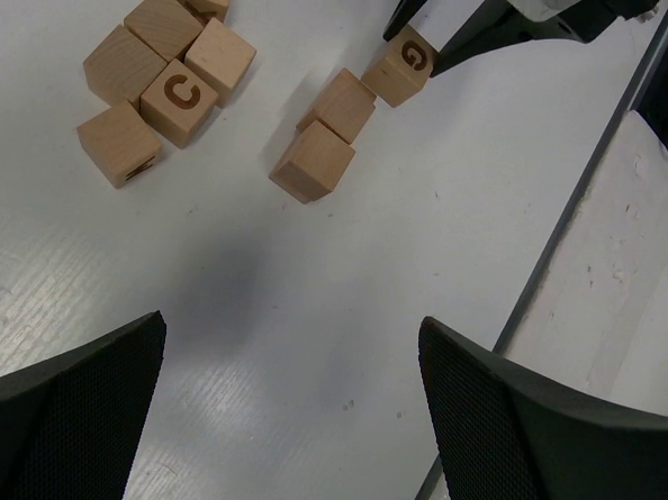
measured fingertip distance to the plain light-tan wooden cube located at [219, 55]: 17.1 centimetres.
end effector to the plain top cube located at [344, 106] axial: 15.3 centimetres.
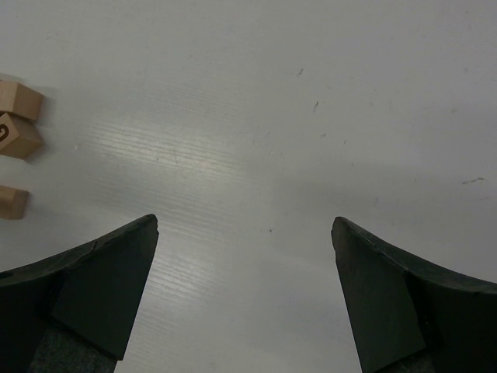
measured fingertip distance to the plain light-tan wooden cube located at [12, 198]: 27.2 centimetres.
